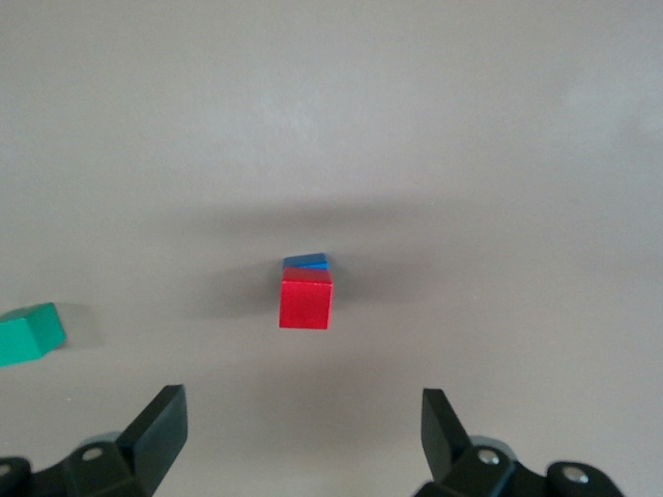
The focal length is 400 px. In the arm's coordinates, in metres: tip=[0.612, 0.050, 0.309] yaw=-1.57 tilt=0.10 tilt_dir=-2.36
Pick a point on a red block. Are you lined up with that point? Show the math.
Red block: pixel (307, 289)
Where the gripper would land: (303, 252)
Offset right in the picture ≈ 0.002 m
Offset up in the picture ≈ -0.018 m
Picture right, in the arm's axes = (cos(yaw), sin(yaw)) = (cos(-1.57), sin(-1.57)) = (0.001, -1.000)
Picture up, in the arm's axes = (-sin(yaw), cos(yaw)) = (1.000, 0.001)
Move = offset right * picture right + offset up * picture up = 0.002 * (0.001, -1.000) + (-0.018) * (1.000, 0.001) = (-0.018, -0.002) m
Goal = tip + move = (0.612, 0.050) + (-0.018, -0.002) = (0.594, 0.048) m
Length of the move = sqrt((-0.018)^2 + (-0.002)^2) = 0.018 m
Lined up (within 0.02 m)? 0.018 < 0.02, so yes
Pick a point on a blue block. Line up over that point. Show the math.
Blue block: pixel (312, 261)
Where the gripper would land: (303, 252)
Offset right in the picture ≈ 0.009 m
Offset up in the picture ≈ -0.004 m
Picture right, in the arm's axes = (cos(yaw), sin(yaw)) = (cos(-1.57), sin(-1.57)) = (0.001, -1.000)
Picture up, in the arm's axes = (-sin(yaw), cos(yaw)) = (1.000, 0.001)
Move = offset right * picture right + offset up * picture up = 0.009 * (0.001, -1.000) + (-0.004) * (1.000, 0.001) = (-0.004, -0.009) m
Goal = tip + move = (0.612, 0.050) + (-0.004, -0.009) = (0.608, 0.041) m
Length of the move = sqrt((-0.004)^2 + (-0.009)^2) = 0.010 m
Lined up to begin with (within 0.02 m)? 0.010 < 0.02, so yes
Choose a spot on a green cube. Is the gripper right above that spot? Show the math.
Green cube: pixel (31, 330)
Where the gripper would land: (303, 252)
Offset right in the picture ≈ -0.291 m
Offset up in the picture ≈ -0.071 m
Picture right, in the arm's axes = (cos(yaw), sin(yaw)) = (cos(-1.57), sin(-1.57)) = (0.001, -1.000)
Picture up, in the arm's axes = (-sin(yaw), cos(yaw)) = (1.000, 0.001)
Move = offset right * picture right + offset up * picture up = -0.291 * (0.001, -1.000) + (-0.071) * (1.000, 0.001) = (-0.071, 0.291) m
Goal = tip + move = (0.612, 0.050) + (-0.071, 0.291) = (0.541, 0.341) m
Length of the move = sqrt((-0.071)^2 + 0.291^2) = 0.300 m
Lined up (within 0.02 m)? 0.300 >= 0.02, so no
